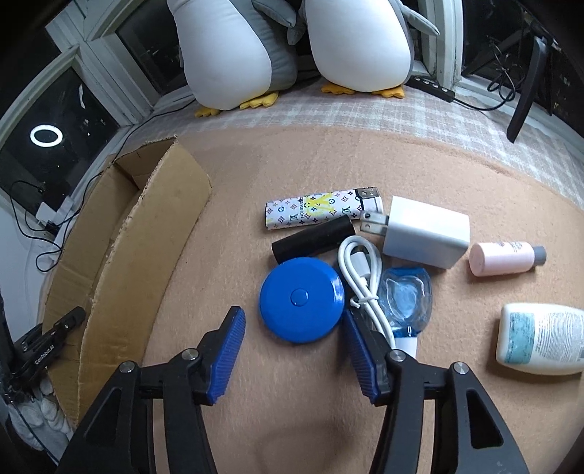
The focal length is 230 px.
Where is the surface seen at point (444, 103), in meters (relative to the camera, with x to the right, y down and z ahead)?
(0.187, -0.185, 0.184)

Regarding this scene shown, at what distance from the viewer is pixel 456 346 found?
3.85 inches

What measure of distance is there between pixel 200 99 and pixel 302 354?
36.3cm

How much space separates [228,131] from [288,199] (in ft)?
0.56

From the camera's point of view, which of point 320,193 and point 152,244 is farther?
point 320,193

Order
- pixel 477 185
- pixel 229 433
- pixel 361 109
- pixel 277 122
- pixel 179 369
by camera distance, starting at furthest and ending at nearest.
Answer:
pixel 277 122, pixel 361 109, pixel 477 185, pixel 229 433, pixel 179 369

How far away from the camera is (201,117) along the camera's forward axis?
0.30m

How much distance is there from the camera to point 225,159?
0.22 metres

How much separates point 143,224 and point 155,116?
19.85 inches

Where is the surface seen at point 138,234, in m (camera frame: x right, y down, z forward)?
(-0.105, -0.012, 0.127)

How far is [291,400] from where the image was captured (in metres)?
0.11

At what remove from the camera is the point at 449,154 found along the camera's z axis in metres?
0.15

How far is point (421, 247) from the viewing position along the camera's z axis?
0.11 meters

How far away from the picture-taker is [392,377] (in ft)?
0.22

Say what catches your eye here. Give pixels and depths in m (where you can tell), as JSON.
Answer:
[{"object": "white cable", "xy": [361, 277]}, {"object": "blue round tape measure", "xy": [301, 299], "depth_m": 0.121}]

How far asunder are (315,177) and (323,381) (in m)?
0.15

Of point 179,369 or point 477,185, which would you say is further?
point 477,185

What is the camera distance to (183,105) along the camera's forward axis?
37.5cm
